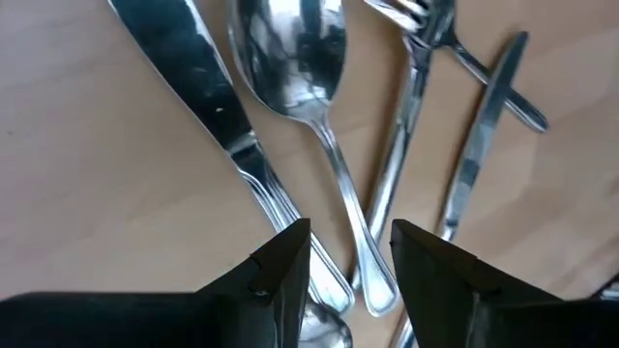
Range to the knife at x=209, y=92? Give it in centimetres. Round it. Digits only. 10
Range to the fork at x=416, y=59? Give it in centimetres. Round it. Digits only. 12
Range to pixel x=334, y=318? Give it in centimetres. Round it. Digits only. 16
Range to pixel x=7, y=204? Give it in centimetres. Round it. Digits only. 9
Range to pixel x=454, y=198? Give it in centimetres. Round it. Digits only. 18
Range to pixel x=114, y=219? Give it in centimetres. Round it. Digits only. 10
